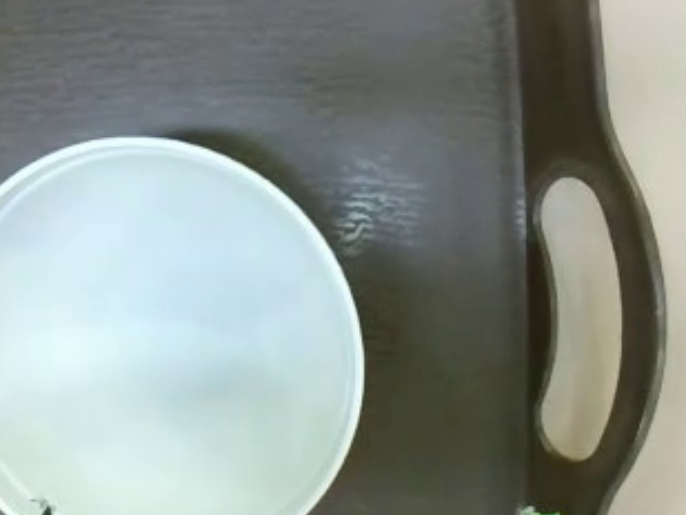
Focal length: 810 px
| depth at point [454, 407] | 24.6 cm |
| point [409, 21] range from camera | 23.2 cm |
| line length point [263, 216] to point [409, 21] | 7.2 cm |
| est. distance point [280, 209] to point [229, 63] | 5.1 cm |
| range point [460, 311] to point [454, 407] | 3.0 cm |
